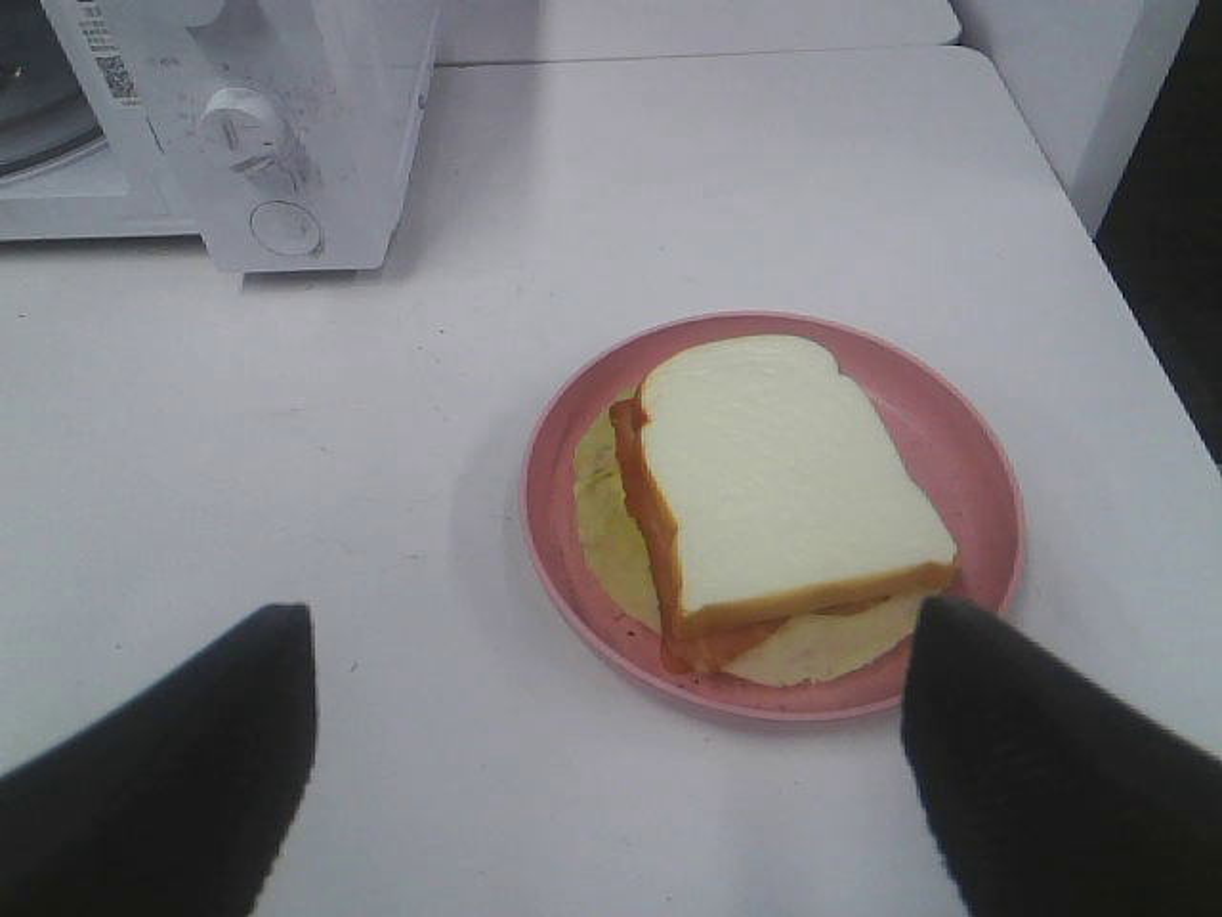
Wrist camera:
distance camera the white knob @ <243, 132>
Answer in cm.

Its depth is about 44 cm.

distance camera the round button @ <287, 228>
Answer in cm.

Its depth is about 50 cm.

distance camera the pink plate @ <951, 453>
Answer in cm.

Its depth is about 43 cm.

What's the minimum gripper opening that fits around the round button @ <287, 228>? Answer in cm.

Just about 4 cm.

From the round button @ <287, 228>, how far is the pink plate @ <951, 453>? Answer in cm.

35 cm

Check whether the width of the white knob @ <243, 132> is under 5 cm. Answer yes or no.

yes

